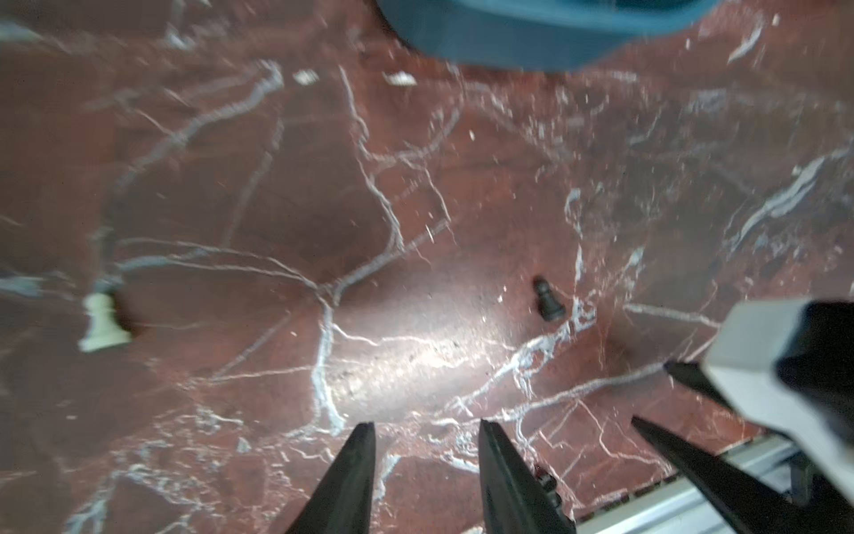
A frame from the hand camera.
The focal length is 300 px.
how far left or right do the fingers have to go to be in line with the white figurine at (105, 334)
Report lengths in centimetres.
left: 15.0 centimetres

Would the white figurine at (105, 334) remain out ahead of the end effector after it moves 3 centimetres forward? (yes/no)
yes

